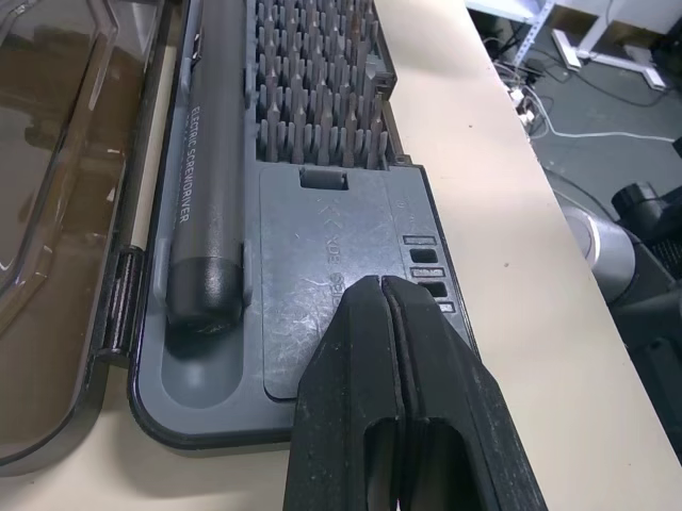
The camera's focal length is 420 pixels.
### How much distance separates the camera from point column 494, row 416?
About 0.060 m.

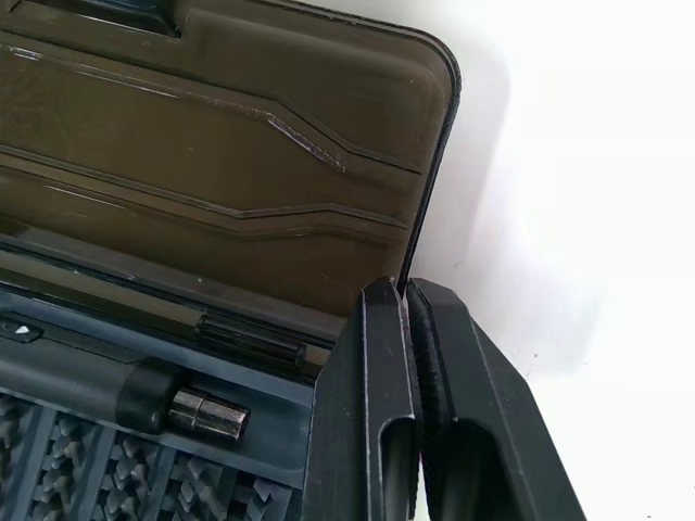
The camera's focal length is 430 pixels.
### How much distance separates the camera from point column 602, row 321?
About 0.114 m.

